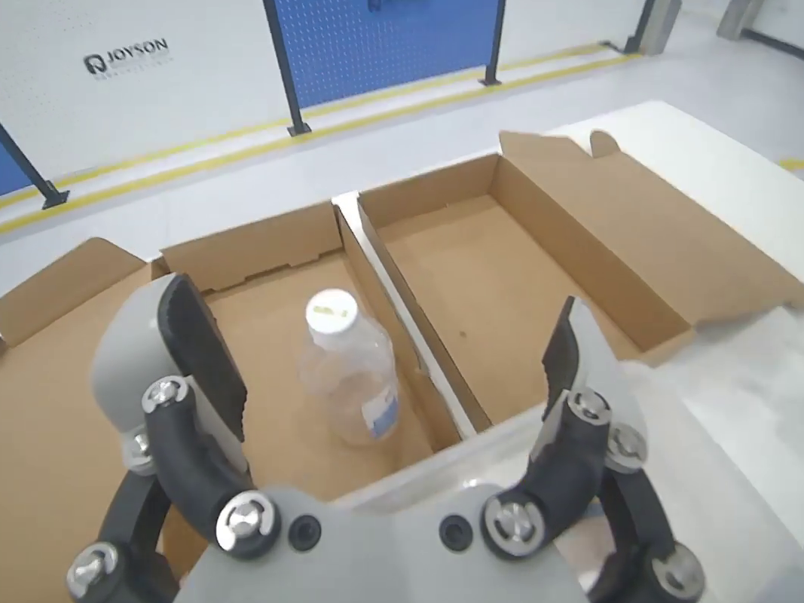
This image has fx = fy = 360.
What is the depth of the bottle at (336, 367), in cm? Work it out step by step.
Real size ~ 6.2 cm
Edges: (301, 374), (394, 357)
Size in the image = sqrt((394 - 301)**2 + (374 - 357)**2) = 95 px
Distance = focal length * real size / size in the image = 360 * 6.2 / 95 = 23.5 cm
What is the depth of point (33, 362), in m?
0.368
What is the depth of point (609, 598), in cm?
6.1
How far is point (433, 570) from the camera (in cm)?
5.4
